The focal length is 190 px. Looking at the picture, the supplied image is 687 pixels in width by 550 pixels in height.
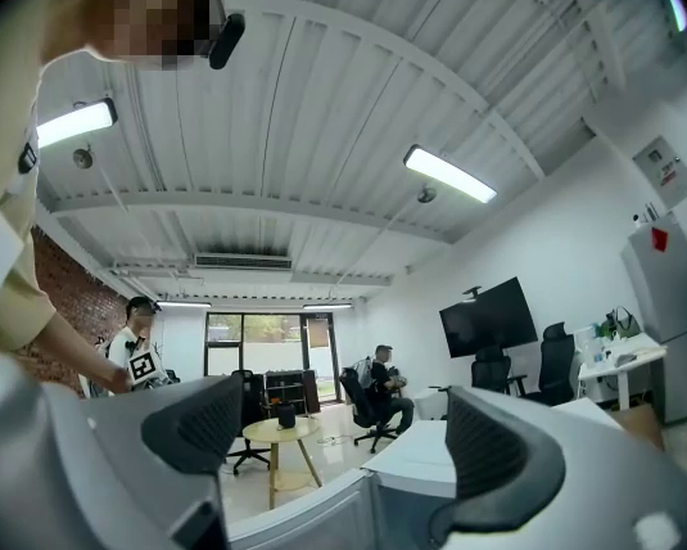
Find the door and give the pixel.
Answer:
[306,533]

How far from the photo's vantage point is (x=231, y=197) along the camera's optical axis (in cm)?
198.6

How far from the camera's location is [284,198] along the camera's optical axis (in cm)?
222.7

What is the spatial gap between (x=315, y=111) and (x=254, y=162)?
2.548ft

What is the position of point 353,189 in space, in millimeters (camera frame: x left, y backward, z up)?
(-126, -2250, 1038)

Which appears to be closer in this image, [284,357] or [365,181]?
[365,181]

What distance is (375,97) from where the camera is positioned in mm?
1306

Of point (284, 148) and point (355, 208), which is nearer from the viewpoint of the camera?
point (284, 148)

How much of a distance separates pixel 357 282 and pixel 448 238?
6.763ft

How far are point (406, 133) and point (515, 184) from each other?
1.919 meters

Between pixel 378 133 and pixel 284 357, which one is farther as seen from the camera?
pixel 284 357

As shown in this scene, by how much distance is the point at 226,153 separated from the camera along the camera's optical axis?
60.54 inches

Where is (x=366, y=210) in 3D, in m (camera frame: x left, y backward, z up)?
(-0.318, -2.583, 0.890)

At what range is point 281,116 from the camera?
4.482ft

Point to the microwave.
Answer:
[447,458]

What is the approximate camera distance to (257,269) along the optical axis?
10.163 feet

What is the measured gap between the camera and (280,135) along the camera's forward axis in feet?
5.016

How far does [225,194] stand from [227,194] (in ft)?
0.098

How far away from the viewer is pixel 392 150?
5.945ft
